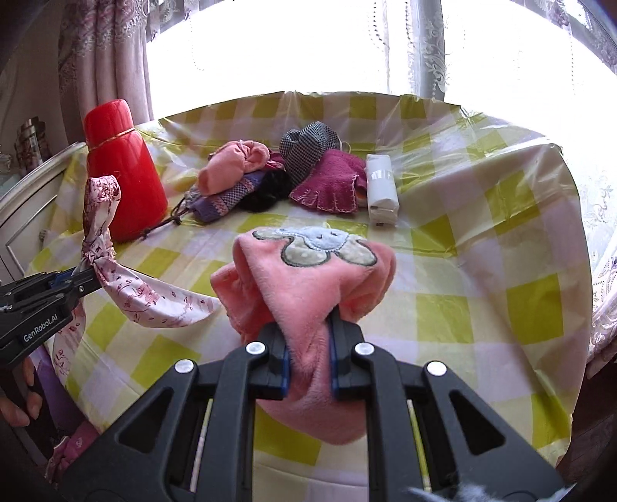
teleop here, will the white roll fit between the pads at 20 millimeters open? no
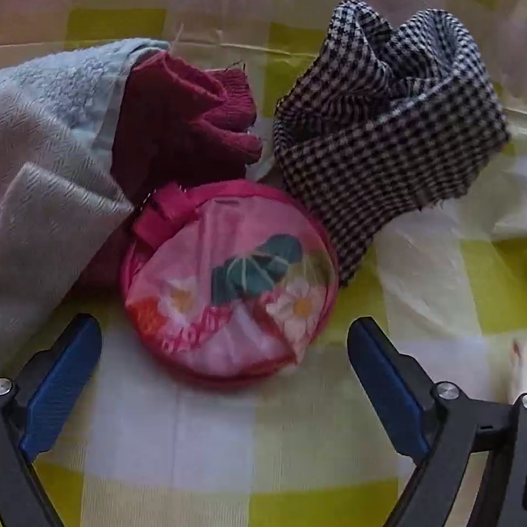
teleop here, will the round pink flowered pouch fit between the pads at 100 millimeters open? yes
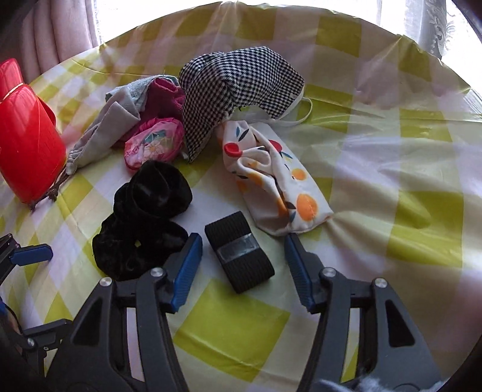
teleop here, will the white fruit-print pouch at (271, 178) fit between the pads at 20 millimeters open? no
